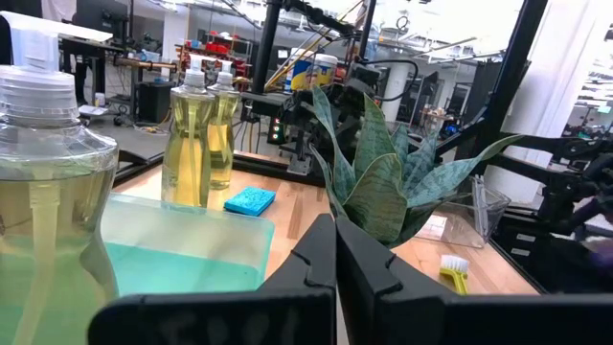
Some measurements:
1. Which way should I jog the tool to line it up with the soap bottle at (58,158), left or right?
Left.
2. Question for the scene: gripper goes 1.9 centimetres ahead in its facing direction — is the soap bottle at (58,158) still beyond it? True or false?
True.
